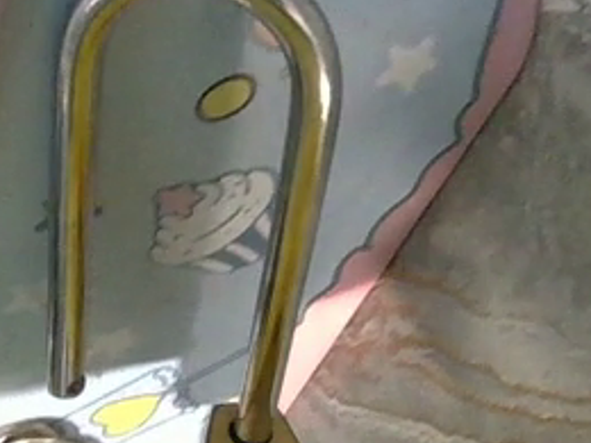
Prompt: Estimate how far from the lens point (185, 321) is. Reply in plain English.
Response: The z-distance from the camera to point (185, 321) is 4.3 in.

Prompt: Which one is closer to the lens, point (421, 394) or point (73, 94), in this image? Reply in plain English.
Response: Between point (421, 394) and point (73, 94), the one that comes first in depth is point (73, 94).

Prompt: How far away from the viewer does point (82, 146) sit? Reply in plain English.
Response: The camera is separated from point (82, 146) by 3.2 in.

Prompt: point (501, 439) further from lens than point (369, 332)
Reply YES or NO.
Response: NO

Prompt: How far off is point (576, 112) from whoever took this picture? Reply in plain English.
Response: Looking through the camera, point (576, 112) is about 3.7 in away.

